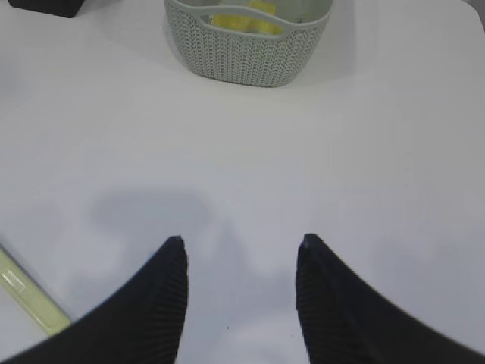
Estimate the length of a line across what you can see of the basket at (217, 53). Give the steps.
Real size ≈ 13.2 cm
Edges: (176, 43), (317, 43)
Size in pixels = 317 - 176 = 141 px
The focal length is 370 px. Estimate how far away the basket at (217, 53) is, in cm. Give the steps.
Distance from the camera = focal length * real size / size in pixels = 370 * 13.2 / 141 = 34.6 cm
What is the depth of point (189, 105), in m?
0.369
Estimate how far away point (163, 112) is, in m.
0.362
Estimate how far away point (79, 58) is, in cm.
38.8
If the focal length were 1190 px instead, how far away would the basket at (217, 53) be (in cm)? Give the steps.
Distance from the camera = focal length * real size / size in pixels = 1190 * 13.2 / 141 = 111.4 cm
